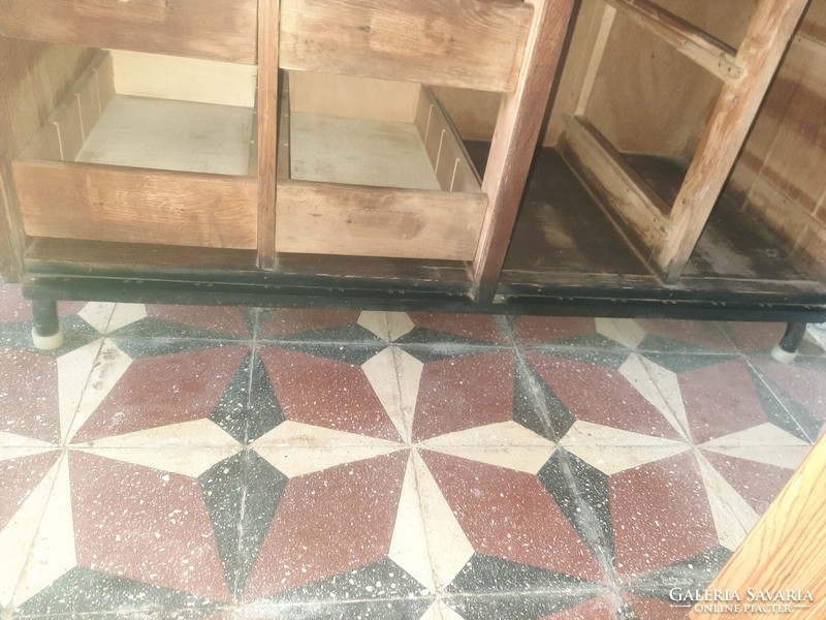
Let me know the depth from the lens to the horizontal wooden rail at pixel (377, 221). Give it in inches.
52.1 inches
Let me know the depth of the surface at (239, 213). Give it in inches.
50.6 inches
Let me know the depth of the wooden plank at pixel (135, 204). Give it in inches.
49.4 inches
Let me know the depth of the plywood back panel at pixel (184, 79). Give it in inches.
67.4 inches
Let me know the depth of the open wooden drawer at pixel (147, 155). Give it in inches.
57.8 inches
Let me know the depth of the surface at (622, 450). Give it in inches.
54.4 inches
